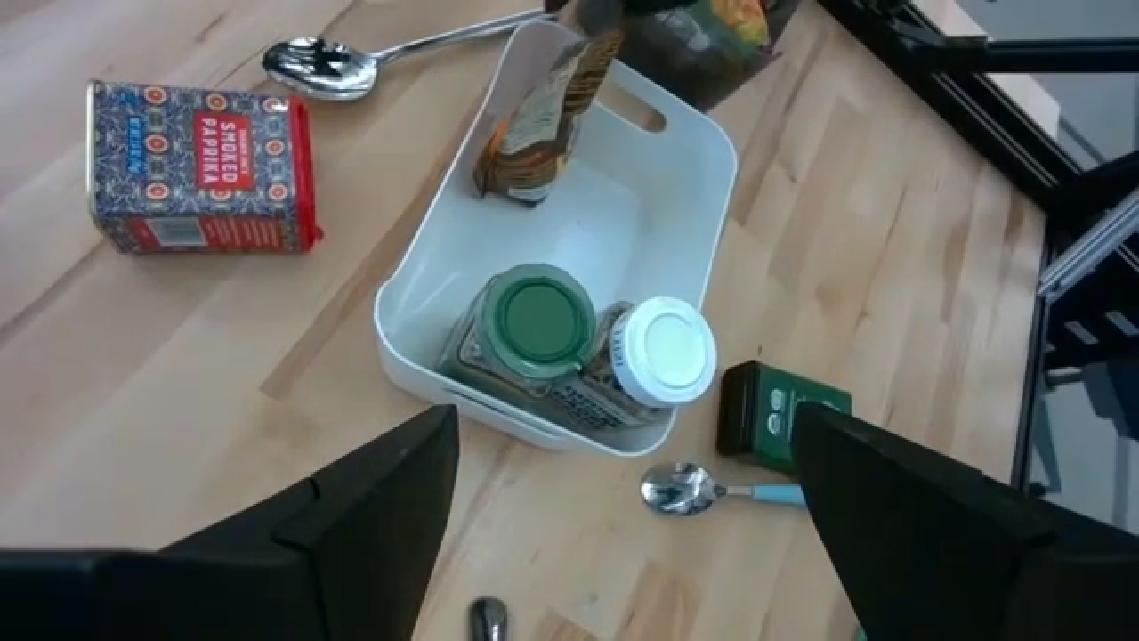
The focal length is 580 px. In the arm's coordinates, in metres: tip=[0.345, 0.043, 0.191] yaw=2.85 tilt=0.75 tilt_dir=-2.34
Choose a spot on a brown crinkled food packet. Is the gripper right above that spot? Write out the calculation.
Brown crinkled food packet: pixel (533, 130)
Spot straight below the gripper: (436, 476)
Offset right in the picture ≈ 0.028 m
Offset up in the picture ≈ 0.171 m
Picture right, in the arm's axes = (cos(yaw), sin(yaw)) = (cos(2.85), sin(2.85)) = (-0.958, 0.287)
Picture up, in the arm's axes = (-sin(yaw), cos(yaw)) = (-0.287, -0.958)
Move = offset right · picture right + offset up · picture up = 0.028 · (-0.958, 0.287) + 0.171 · (-0.287, -0.958) = (-0.076, -0.156) m
New position = tip + move = (0.345, 0.043) + (-0.076, -0.156) = (0.269, -0.113) m
Distance to move = √((-0.076)² + (-0.156)²) = 0.174 m
Lined up (within 0.02 m)? 0.174 ≥ 0.02, so no
